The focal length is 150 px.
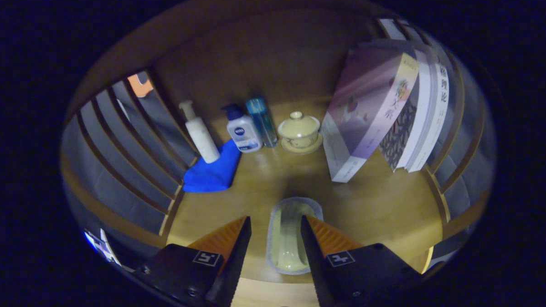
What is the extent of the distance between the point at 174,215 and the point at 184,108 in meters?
0.283

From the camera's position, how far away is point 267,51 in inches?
8.18

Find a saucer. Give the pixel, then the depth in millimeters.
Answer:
[301, 151], 290 millimeters

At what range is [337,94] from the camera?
23.7 centimetres

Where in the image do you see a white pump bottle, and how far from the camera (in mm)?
(201, 132), 314 mm

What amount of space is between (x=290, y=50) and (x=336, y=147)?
223 mm

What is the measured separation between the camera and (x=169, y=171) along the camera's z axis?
28.0 cm

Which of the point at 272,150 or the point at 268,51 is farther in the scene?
the point at 272,150

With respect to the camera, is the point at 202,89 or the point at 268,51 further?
the point at 202,89

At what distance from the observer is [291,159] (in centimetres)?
29.9

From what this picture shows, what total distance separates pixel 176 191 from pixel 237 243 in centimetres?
29.1

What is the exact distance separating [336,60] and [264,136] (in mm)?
247

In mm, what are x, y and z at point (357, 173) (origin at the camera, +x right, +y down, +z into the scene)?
(146, 39, 222)

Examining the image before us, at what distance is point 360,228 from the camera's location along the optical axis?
14.8 cm

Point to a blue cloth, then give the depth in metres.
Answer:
(213, 169), 0.310 metres

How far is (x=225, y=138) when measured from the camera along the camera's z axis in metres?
0.381

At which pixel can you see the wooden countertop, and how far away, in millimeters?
(384, 198), 166 millimeters

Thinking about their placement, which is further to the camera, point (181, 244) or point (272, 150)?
point (272, 150)

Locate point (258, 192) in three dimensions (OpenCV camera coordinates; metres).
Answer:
(-0.026, 0.080, 0.255)

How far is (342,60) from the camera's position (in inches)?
7.93

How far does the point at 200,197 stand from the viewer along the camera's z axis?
28.0cm

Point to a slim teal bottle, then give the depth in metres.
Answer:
[262, 121], 0.295 metres

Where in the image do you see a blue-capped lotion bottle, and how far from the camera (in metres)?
(242,130), 0.302 metres
